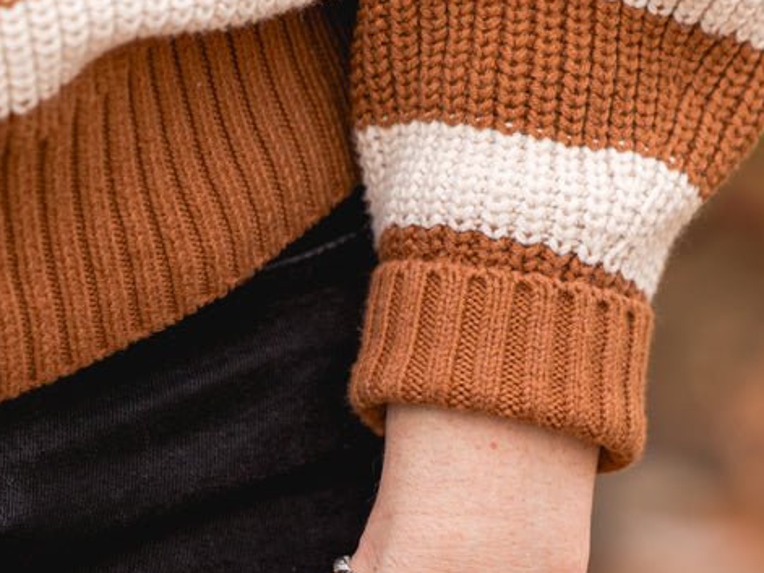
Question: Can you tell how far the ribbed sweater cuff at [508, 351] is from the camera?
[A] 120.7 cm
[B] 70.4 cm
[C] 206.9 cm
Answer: B

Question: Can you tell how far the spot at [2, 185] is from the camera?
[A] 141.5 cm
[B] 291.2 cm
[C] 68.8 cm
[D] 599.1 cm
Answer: C

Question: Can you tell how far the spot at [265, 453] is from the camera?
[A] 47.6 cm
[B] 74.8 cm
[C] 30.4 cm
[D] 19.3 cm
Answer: B

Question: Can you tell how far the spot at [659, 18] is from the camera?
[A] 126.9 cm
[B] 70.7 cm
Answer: B

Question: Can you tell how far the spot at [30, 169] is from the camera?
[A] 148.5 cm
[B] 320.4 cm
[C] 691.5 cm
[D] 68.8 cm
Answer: D

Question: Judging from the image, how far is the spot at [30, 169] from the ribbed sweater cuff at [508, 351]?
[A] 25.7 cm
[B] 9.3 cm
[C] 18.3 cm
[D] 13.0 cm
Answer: D

